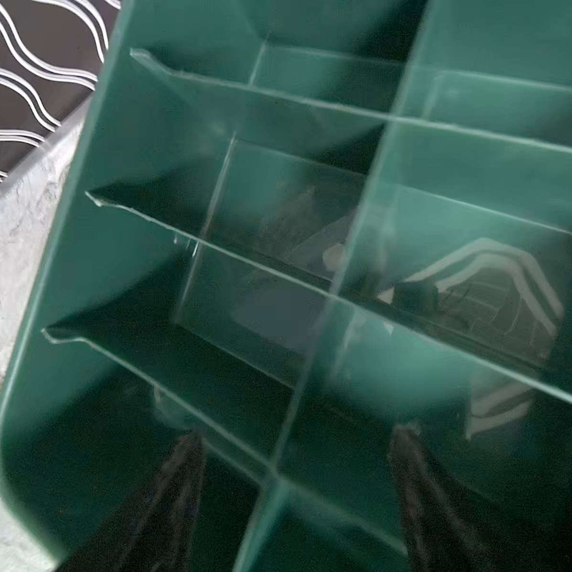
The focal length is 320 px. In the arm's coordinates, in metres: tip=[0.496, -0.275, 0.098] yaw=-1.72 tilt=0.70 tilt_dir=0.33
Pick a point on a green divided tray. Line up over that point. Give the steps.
Green divided tray: pixel (418, 213)
Going straight down, the gripper lands at: (351, 394)
Gap right in the picture ≈ 0.038 m
Gap up in the picture ≈ 0.088 m
Picture right, in the arm's axes = (cos(yaw), sin(yaw)) = (cos(-1.72), sin(-1.72)) = (-0.149, -0.989)
Picture up, in the arm's axes = (-sin(yaw), cos(yaw)) = (0.989, -0.149)
Move = gap right * picture right + gap up * picture up = 0.038 * (-0.149, -0.989) + 0.088 * (0.989, -0.149) = (0.081, -0.051) m
New position = tip + move = (0.496, -0.275) + (0.081, -0.051) = (0.577, -0.326) m
Length of the move = sqrt(0.081^2 + (-0.051)^2) = 0.096 m
Lined up before the move (within 0.02 m)? 0.096 >= 0.02, so no
